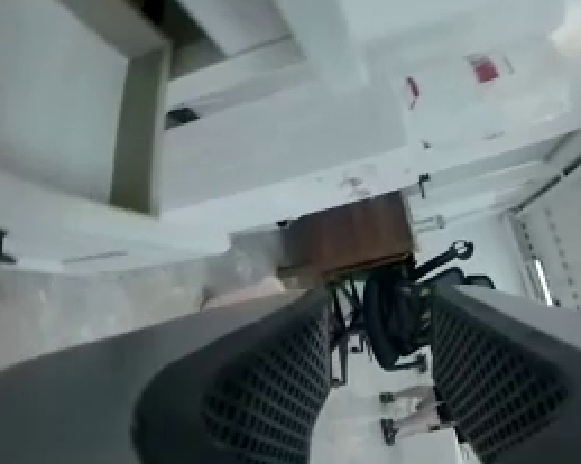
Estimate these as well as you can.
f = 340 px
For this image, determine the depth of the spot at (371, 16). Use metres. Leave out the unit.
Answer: 0.85
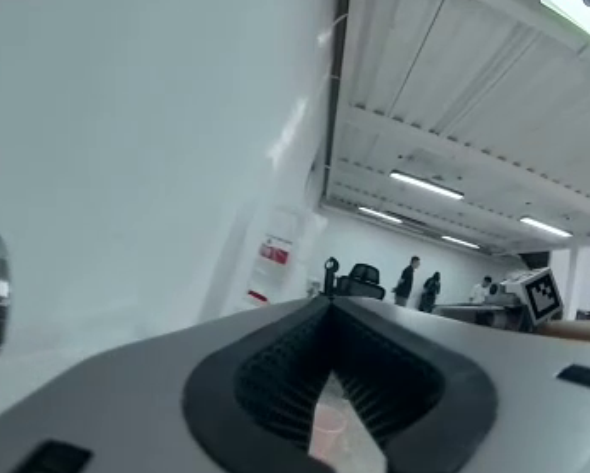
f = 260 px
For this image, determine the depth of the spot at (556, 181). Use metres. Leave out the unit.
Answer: 2.44
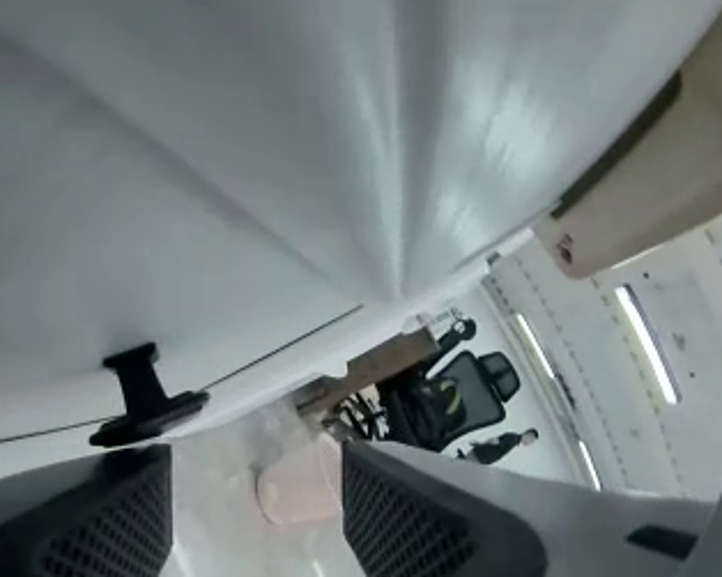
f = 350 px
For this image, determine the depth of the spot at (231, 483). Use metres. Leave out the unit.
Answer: 0.96
